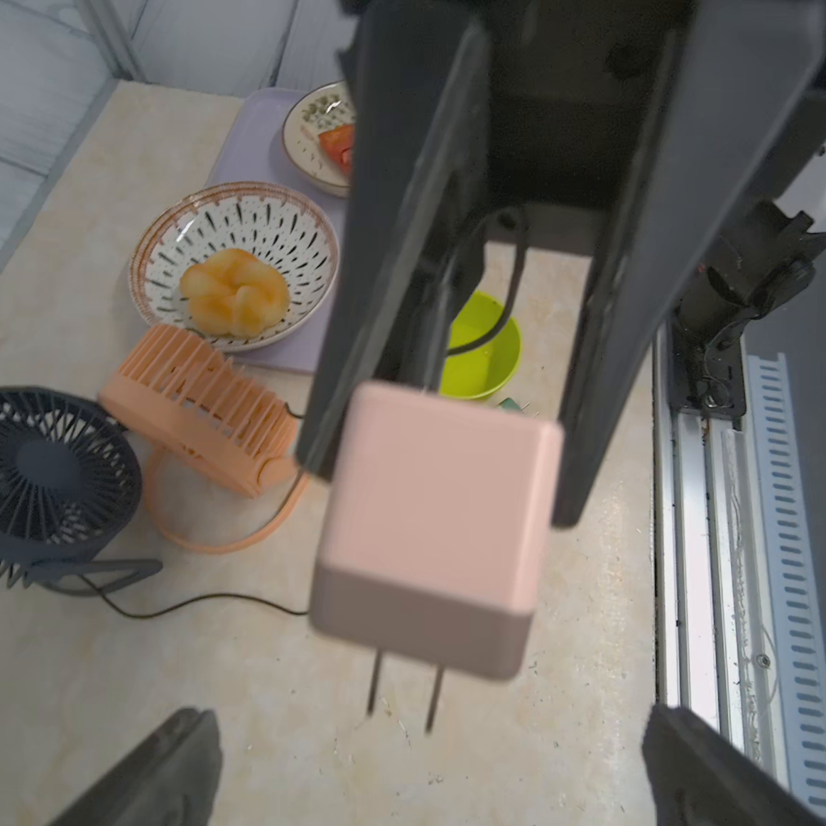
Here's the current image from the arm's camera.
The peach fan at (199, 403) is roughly 17 centimeters across.
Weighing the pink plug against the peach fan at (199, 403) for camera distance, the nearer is the pink plug.
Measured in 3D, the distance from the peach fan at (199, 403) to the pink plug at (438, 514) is 28 centimeters.
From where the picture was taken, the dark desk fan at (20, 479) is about 32 centimeters away.
